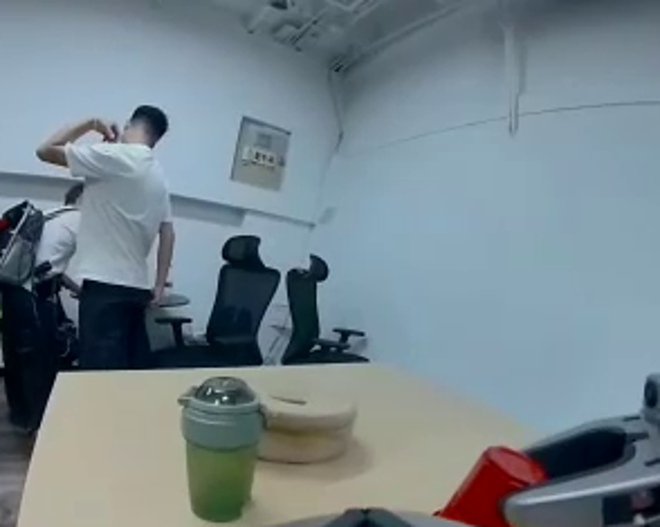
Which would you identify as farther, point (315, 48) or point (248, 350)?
point (315, 48)

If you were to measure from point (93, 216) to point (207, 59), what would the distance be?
1881 mm

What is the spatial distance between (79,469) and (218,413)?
242 mm

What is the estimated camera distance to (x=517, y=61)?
1.794 metres

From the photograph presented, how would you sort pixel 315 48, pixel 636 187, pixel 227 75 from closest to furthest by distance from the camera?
1. pixel 636 187
2. pixel 227 75
3. pixel 315 48

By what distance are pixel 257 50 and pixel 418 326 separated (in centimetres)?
262.6

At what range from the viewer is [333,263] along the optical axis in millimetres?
2923

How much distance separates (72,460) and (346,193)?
276.8cm

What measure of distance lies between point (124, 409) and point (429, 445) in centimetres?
56.2

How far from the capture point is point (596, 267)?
1301mm

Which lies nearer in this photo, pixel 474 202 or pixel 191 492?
pixel 191 492

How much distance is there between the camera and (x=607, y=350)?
1184mm

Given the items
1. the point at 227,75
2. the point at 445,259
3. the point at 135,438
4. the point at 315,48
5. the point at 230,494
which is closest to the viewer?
the point at 230,494

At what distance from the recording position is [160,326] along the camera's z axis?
6.594 ft

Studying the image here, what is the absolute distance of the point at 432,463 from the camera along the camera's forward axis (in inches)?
18.69

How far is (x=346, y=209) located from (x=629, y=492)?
2845 mm

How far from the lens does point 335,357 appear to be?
85.04 inches

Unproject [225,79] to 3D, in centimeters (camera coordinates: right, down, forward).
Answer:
(-84.2, -151.3, 266.5)

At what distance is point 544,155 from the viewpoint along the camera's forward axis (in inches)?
62.88

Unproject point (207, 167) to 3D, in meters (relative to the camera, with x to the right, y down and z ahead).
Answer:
(-0.953, -0.776, 2.648)

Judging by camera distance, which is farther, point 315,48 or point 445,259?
point 315,48

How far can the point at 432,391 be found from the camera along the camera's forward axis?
2.896 ft

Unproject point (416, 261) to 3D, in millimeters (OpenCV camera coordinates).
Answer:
(565, -25, 2200)
